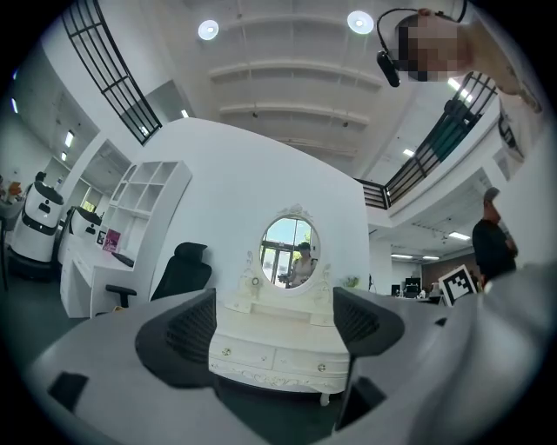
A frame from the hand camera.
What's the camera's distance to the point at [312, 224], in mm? 1031 mm
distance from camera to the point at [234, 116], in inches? 164.5 in
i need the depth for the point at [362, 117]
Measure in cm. 331.3 cm
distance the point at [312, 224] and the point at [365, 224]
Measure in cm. 51.0 cm
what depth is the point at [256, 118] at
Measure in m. 4.157 m
